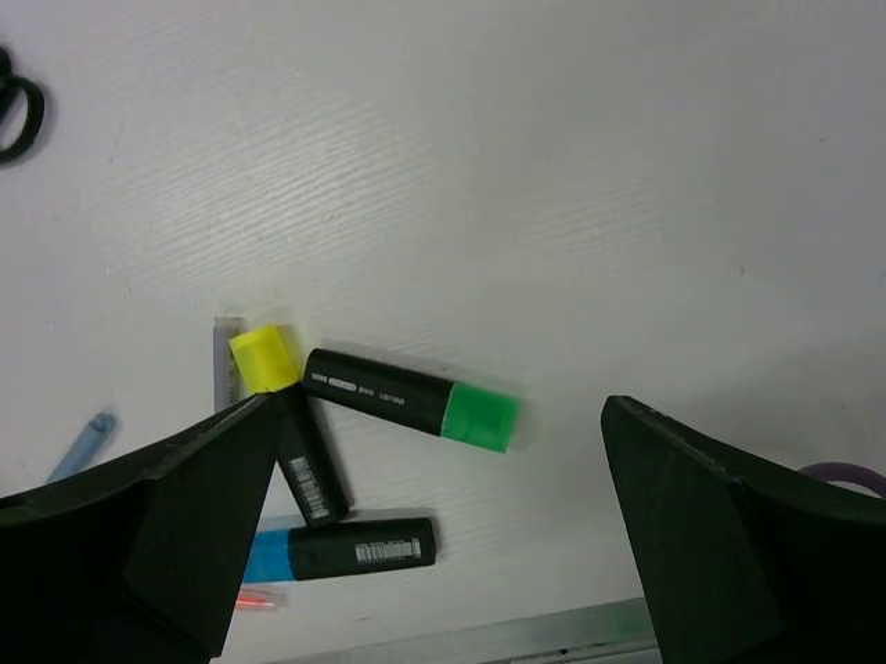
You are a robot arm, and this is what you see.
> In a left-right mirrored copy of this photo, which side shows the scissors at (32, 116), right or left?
Right
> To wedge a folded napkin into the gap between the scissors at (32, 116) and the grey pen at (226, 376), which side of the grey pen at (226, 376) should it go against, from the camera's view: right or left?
Left
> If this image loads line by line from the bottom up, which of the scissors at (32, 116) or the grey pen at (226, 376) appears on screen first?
The grey pen
